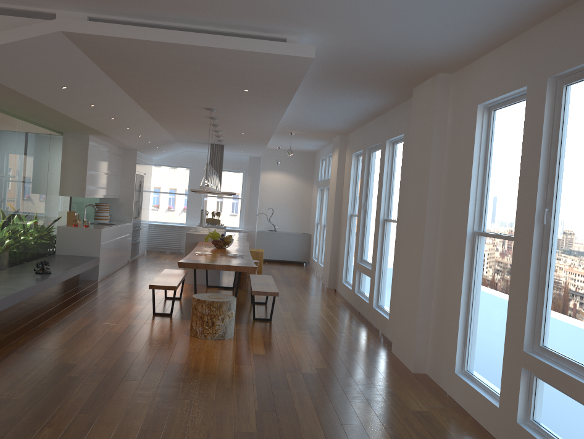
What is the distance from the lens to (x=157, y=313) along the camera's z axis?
21.4 feet

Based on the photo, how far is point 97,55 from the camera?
4478 mm

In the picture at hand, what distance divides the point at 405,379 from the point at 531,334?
1.61 metres

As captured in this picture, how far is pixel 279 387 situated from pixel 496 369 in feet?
5.35

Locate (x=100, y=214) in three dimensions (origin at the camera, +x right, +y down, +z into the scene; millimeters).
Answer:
(-3573, -87, 10263)

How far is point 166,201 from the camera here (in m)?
13.8

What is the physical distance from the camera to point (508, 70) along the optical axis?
3.82 metres

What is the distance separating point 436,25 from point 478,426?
276 cm

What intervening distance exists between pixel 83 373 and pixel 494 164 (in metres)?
3.58

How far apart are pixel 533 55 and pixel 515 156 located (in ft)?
2.33

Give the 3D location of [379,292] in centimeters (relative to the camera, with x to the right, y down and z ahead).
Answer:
(111, 92, 697)

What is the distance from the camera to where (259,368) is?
187 inches

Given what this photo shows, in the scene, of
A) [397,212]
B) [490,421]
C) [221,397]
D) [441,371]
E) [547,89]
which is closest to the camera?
[547,89]

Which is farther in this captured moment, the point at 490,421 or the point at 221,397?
the point at 221,397

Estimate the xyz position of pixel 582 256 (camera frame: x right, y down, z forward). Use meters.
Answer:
(1.59, 0.20, 2.99)

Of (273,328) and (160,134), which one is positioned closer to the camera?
(273,328)

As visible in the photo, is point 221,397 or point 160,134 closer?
point 221,397

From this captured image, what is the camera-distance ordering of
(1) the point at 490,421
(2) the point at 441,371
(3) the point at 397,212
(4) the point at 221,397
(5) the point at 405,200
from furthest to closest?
1. (3) the point at 397,212
2. (5) the point at 405,200
3. (2) the point at 441,371
4. (4) the point at 221,397
5. (1) the point at 490,421

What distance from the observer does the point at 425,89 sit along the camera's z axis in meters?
5.18

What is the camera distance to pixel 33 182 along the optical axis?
7.47 m

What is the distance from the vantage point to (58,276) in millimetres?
6665

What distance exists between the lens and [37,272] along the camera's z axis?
6.59 m

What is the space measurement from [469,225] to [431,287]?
857 mm
